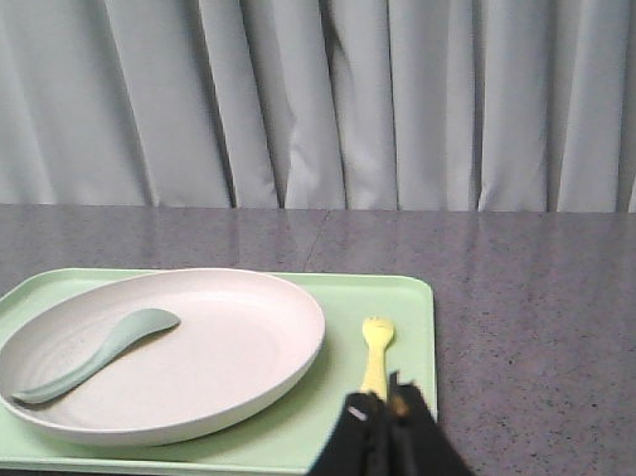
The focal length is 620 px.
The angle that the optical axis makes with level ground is 21 deg.
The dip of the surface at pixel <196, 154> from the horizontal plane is 87 deg.
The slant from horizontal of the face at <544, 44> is 89 deg.
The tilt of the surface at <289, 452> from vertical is 90 deg.
